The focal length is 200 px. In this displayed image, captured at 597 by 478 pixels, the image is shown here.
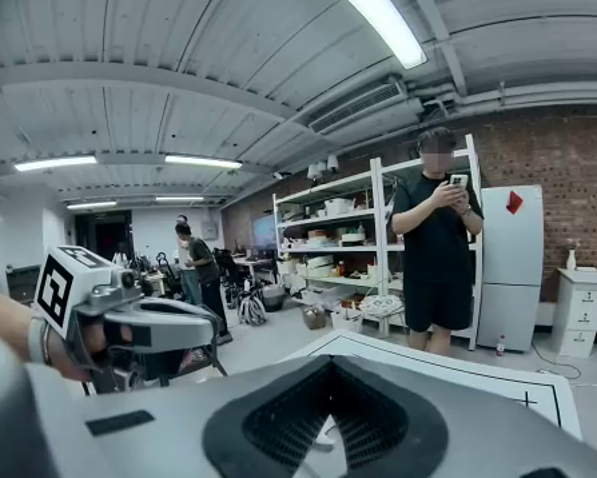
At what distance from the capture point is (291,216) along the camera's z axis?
136.35 inches

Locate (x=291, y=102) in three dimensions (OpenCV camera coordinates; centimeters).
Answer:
(-13.3, -174.6, 238.4)

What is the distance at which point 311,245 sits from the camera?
2.903 meters

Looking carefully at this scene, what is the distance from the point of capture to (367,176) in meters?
2.200

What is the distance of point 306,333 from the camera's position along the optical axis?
2449 mm

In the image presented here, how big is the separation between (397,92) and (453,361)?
237.0 cm

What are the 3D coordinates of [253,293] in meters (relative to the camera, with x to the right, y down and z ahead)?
(-0.747, 0.859, 3.204)

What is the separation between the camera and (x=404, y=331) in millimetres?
1960

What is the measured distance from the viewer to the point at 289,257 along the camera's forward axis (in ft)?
11.325

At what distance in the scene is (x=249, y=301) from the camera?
2.946 metres

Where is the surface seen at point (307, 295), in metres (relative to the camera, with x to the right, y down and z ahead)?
(0.130, 0.865, 3.007)

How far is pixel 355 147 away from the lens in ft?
9.673

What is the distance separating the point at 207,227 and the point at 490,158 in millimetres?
7489

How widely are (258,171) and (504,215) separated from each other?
172.34 inches

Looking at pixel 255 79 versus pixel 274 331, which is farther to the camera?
pixel 274 331

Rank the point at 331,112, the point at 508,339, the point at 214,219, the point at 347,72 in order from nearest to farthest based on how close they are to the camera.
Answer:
the point at 508,339, the point at 347,72, the point at 331,112, the point at 214,219

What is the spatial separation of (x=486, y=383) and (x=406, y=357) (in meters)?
0.245

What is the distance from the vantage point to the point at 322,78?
1919 mm

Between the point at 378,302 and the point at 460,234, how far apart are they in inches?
45.75

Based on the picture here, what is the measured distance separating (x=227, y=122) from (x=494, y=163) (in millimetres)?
3441

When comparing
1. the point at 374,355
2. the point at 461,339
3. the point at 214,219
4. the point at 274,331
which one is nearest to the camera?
the point at 374,355

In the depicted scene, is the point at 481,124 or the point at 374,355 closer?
the point at 374,355

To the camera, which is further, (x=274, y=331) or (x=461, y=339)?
(x=274, y=331)
